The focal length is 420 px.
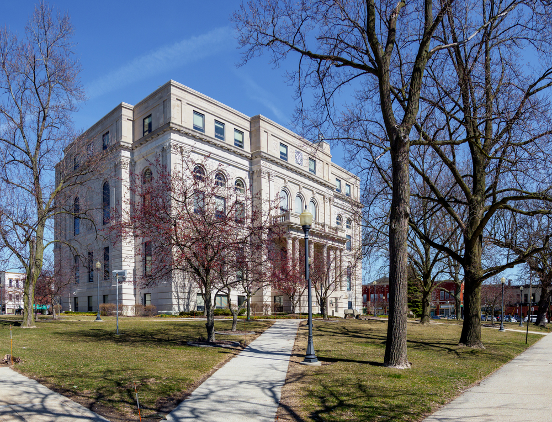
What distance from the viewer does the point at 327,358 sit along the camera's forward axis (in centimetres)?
1290

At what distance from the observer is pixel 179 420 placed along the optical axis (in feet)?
22.7

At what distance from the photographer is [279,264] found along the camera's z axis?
92.8ft

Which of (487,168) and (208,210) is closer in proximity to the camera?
(208,210)

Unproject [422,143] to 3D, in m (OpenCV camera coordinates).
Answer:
(4.62, -2.14, 13.31)

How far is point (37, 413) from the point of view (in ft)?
22.1

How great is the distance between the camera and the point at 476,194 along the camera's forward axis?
58.1ft

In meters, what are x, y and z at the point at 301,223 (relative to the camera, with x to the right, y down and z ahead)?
(0.86, 0.44, 14.10)

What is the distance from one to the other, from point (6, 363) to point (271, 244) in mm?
14151

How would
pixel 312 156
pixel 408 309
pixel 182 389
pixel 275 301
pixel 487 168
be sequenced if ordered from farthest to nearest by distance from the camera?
1. pixel 408 309
2. pixel 275 301
3. pixel 487 168
4. pixel 312 156
5. pixel 182 389

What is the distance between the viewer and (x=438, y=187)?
2561 centimetres

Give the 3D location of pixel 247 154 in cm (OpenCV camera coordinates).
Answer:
(-321, -633, 4747)

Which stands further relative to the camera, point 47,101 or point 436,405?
point 47,101

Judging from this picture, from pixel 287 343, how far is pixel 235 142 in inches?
1331

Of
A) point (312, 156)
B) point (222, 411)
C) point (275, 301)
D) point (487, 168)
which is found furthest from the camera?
point (275, 301)

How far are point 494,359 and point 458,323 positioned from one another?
27.2 m

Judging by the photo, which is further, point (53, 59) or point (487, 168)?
point (53, 59)

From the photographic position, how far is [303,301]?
158 ft

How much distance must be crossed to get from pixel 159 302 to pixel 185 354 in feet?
92.0

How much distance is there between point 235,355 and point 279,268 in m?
15.7

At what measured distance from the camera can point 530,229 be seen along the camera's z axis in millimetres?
29547

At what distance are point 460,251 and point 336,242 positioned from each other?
24.6 meters

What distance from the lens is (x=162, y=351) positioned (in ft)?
43.6
